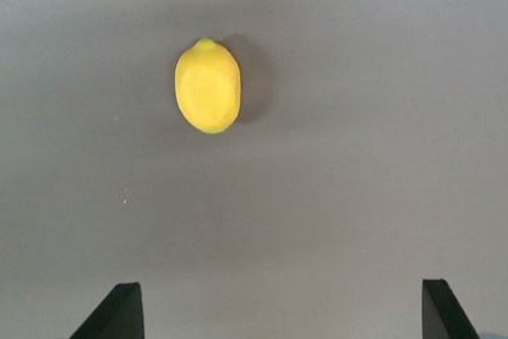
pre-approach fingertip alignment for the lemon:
Left by 8.5 cm, up by 6.9 cm.
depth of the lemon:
43.5 cm.
